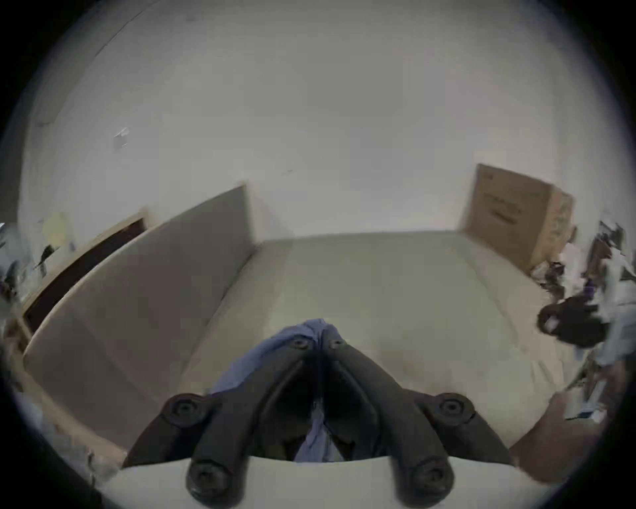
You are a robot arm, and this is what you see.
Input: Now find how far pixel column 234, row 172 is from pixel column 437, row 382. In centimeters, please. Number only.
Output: 126.0
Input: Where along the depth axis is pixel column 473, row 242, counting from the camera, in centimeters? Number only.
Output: 94.3
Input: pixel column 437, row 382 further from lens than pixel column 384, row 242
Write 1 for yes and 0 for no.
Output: 0
